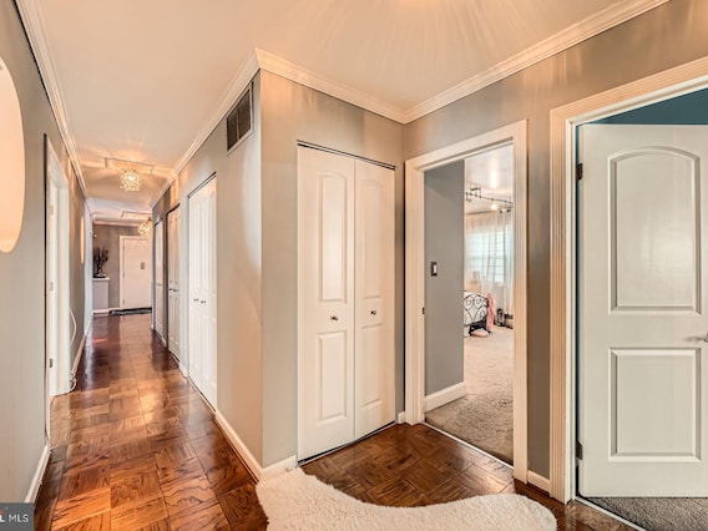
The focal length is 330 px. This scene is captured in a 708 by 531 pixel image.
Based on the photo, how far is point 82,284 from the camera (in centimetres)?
506

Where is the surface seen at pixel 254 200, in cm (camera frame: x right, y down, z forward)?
(-62, -41, 206)

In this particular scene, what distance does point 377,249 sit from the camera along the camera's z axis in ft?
8.42

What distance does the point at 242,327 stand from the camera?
2267 mm

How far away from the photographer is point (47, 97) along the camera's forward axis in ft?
7.54

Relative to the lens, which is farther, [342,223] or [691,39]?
[342,223]

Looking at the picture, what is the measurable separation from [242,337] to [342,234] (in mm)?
992

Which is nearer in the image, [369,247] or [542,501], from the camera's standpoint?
[542,501]

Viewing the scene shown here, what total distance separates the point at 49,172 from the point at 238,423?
2.18 m

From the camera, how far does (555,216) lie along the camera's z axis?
1.83 m

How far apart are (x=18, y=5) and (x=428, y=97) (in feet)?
7.65

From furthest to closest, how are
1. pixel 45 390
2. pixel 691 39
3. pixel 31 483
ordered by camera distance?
pixel 45 390
pixel 31 483
pixel 691 39

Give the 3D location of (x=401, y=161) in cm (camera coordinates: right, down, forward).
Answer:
(39, -85, 272)

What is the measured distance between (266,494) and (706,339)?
97.8 inches

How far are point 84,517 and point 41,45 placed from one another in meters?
2.55

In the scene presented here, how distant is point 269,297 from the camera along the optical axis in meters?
2.00

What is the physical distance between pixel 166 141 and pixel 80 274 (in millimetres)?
2800

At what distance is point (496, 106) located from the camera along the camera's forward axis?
2120mm

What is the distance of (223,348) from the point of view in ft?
8.66

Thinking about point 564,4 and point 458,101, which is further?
point 458,101

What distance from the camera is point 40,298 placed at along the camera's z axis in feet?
6.83

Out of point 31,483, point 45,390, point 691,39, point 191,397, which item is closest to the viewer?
point 691,39

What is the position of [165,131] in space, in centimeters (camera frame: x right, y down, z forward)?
(-180, -127, 311)
